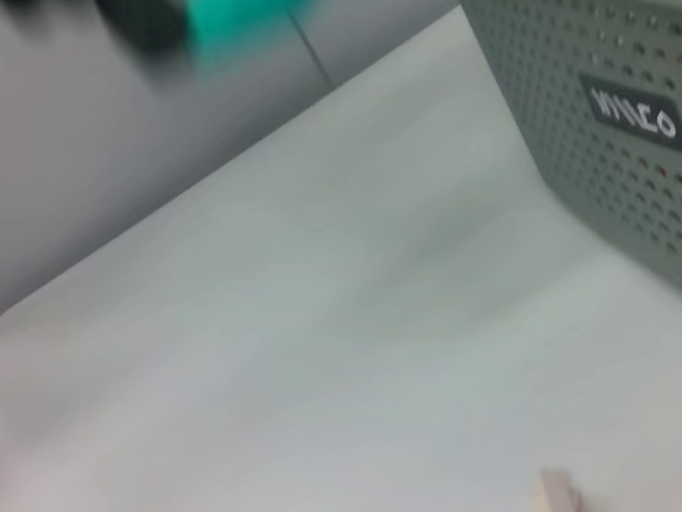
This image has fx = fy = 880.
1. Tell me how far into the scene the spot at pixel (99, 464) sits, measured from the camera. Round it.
It's 19 inches away.
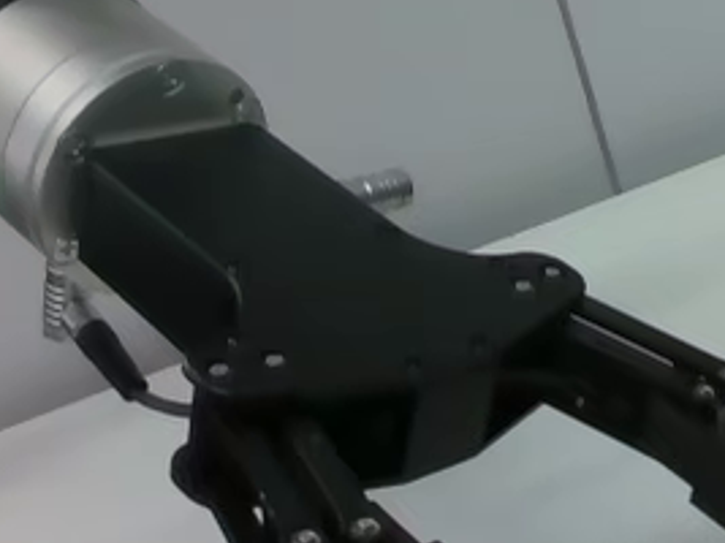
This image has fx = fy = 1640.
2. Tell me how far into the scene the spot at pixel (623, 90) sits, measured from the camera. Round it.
It's 29 inches away.
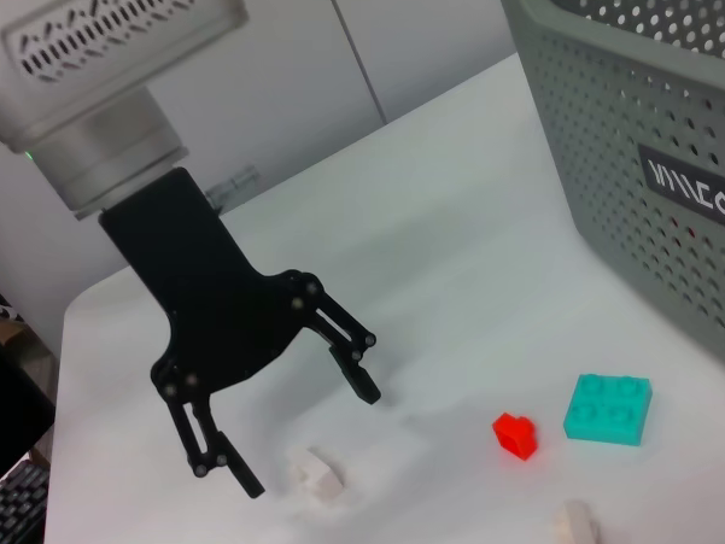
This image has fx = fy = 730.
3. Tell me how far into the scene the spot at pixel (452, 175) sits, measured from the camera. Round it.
It's 22 inches away.
